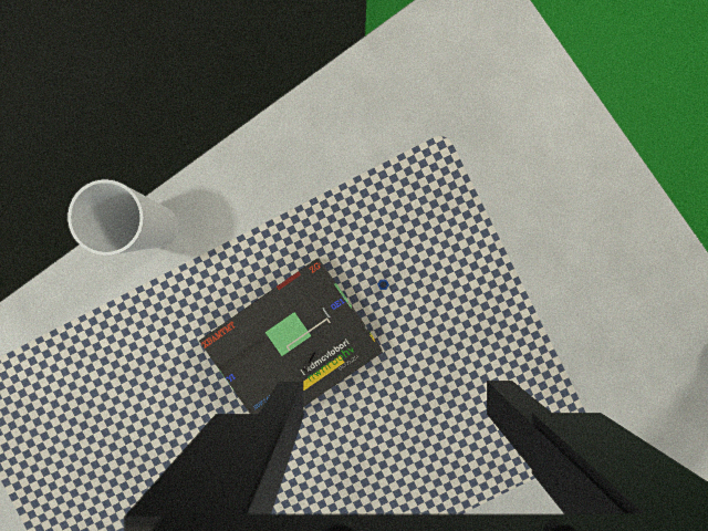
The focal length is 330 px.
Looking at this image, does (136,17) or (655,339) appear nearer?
(655,339)

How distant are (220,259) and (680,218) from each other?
1.876 ft

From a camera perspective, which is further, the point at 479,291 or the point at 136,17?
the point at 136,17

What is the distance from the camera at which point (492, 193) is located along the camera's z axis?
0.404 meters

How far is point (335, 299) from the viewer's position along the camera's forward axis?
0.385 meters

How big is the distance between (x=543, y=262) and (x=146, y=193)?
938 millimetres

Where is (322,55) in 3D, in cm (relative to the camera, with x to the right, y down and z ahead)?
(-8.0, -53.4, 83.2)

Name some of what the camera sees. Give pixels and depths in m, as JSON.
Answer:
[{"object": "cup", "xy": [117, 219], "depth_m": 0.373}, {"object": "box", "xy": [292, 340], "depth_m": 0.386}]

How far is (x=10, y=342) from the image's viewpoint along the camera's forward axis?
410 mm

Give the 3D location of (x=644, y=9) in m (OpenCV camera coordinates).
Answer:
(1.169, -1.031, 1.316)

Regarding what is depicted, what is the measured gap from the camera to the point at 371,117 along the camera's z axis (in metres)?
0.403

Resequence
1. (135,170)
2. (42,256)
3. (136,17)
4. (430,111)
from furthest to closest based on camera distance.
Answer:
1. (42,256)
2. (135,170)
3. (136,17)
4. (430,111)

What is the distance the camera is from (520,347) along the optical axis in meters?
0.406

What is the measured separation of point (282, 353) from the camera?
15.20 inches

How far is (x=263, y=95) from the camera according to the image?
82.4cm

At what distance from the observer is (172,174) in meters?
0.872

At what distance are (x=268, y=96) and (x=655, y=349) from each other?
2.990ft

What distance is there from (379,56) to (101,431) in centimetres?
58.2
